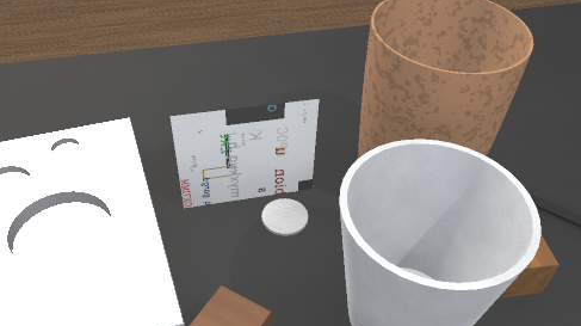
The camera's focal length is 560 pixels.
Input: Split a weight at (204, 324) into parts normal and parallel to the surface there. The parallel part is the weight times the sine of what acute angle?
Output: 0°
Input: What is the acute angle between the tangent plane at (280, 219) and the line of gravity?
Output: 90°
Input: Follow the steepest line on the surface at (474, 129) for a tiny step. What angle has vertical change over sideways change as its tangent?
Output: 88°
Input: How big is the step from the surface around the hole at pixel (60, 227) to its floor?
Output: 9 mm
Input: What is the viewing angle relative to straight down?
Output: 46°
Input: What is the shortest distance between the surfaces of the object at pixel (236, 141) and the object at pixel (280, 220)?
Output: 6 mm
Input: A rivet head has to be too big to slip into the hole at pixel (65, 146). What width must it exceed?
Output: 15 mm
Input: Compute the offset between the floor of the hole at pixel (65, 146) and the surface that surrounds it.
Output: 4 mm
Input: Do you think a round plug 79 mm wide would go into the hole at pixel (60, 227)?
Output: no
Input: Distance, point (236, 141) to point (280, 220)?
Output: 51 mm
